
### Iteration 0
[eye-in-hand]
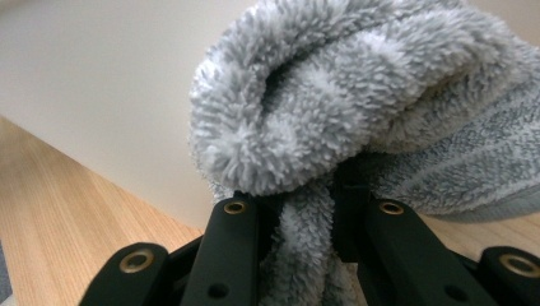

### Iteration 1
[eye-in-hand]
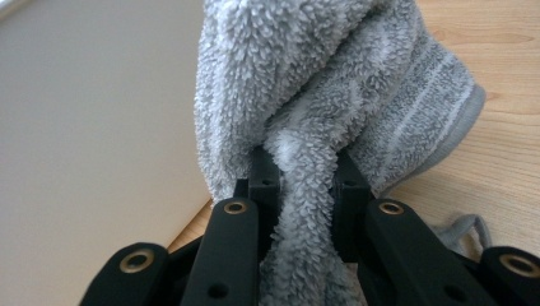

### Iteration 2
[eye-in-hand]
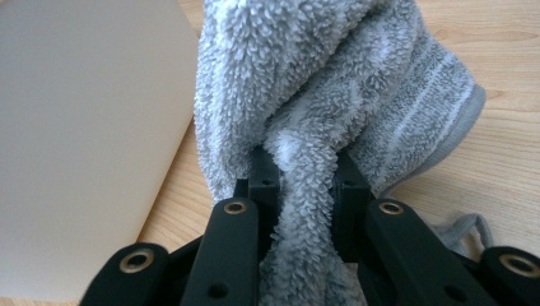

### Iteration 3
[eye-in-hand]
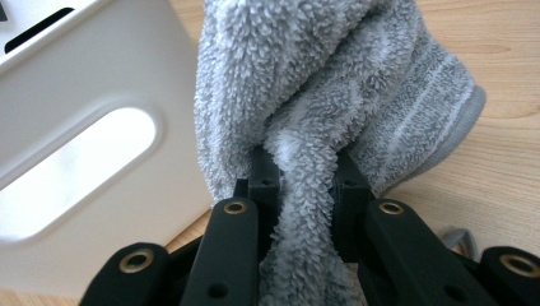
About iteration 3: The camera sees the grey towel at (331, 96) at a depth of 8.7 cm.
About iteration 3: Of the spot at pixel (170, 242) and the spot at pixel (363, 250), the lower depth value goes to the spot at pixel (363, 250).
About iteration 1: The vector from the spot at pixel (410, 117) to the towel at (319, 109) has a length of 3.3 cm.
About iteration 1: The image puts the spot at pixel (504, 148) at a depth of 15.6 cm.
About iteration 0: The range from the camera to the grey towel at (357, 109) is 7.3 cm.
